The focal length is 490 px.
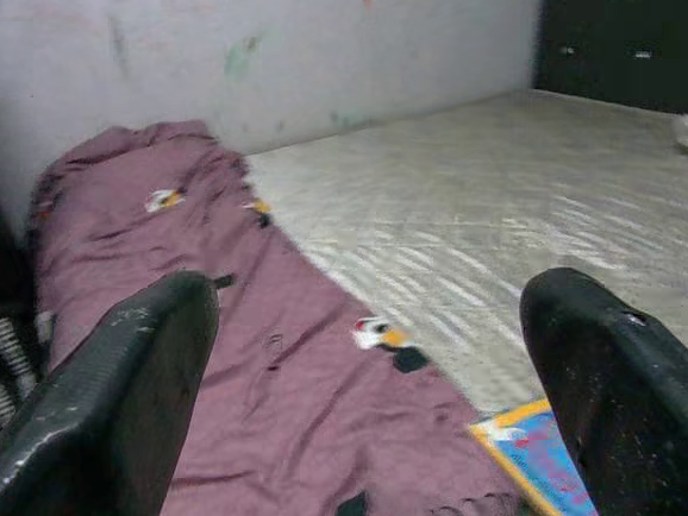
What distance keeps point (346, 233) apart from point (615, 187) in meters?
0.593

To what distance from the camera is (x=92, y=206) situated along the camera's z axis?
3.358 feet

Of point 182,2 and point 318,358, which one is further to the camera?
point 182,2

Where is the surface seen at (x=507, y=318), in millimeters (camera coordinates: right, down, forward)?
(235, 87, 698)

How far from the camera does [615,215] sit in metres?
0.936

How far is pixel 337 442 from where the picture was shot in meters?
0.511

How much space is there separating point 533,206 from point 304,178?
0.550 meters

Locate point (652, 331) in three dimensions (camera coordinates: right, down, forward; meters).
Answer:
(0.045, 0.011, 0.070)

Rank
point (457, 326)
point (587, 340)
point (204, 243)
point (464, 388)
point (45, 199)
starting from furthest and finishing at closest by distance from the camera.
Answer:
1. point (45, 199)
2. point (204, 243)
3. point (457, 326)
4. point (464, 388)
5. point (587, 340)

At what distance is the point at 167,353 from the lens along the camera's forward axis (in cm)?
7.5

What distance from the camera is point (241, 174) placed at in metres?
1.220

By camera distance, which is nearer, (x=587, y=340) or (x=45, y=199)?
(x=587, y=340)

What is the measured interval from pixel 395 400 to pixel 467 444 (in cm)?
10.0

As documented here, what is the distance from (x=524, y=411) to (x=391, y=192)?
68.0 centimetres

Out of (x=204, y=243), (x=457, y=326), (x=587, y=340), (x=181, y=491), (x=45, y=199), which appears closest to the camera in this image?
(x=587, y=340)

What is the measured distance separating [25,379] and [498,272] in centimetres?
93.5

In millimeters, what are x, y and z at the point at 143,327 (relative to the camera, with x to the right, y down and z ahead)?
(-30, 10, 72)

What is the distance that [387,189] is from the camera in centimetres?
112.8

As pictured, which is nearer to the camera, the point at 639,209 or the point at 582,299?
the point at 582,299

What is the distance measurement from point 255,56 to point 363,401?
1109 millimetres

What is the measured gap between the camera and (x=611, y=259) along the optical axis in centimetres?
80.6

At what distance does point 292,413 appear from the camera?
55.2 centimetres

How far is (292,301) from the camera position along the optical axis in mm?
735
